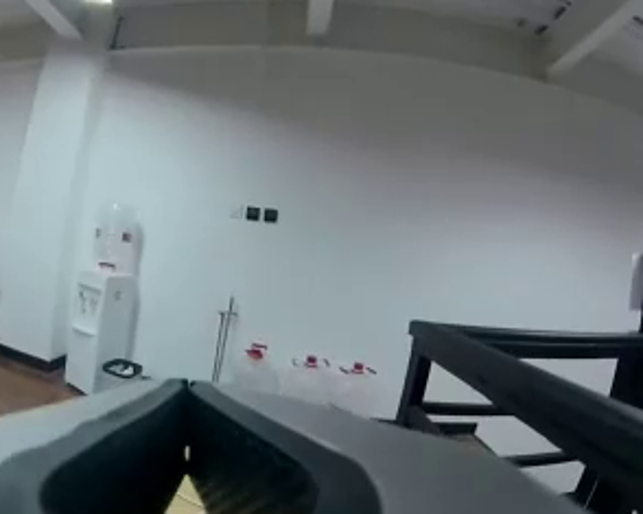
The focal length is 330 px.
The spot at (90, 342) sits 1.56 m from the camera.
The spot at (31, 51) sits 1.66 m from the camera.
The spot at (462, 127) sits 2.15 m from the camera.
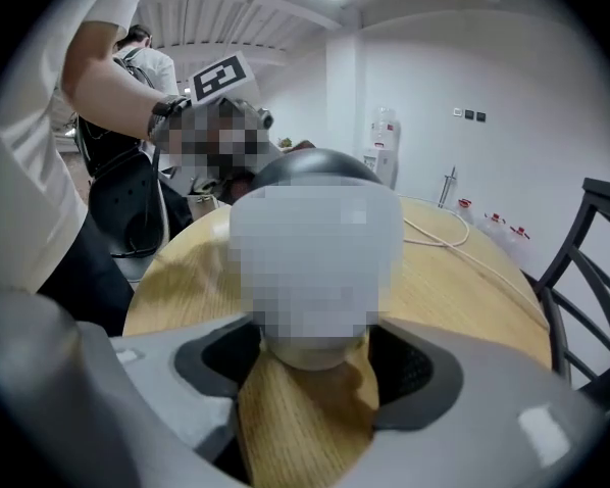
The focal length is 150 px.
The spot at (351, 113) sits 1.48 m from the camera.
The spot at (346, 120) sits 1.58 m from the camera.
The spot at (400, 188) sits 1.57 m from the camera.
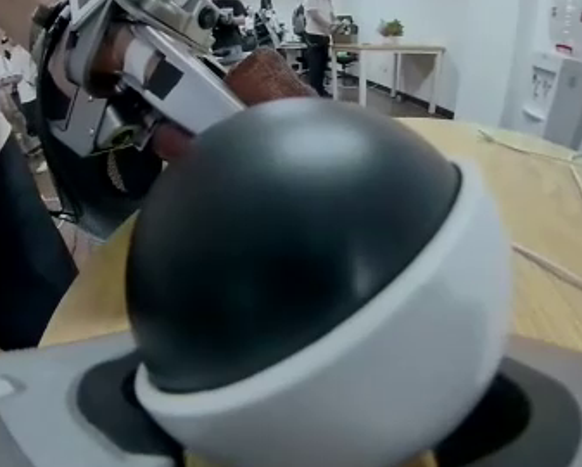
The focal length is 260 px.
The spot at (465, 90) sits 1.57 m from the camera.
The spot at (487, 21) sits 1.14 m from the camera.
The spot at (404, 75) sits 2.49 m from the camera.
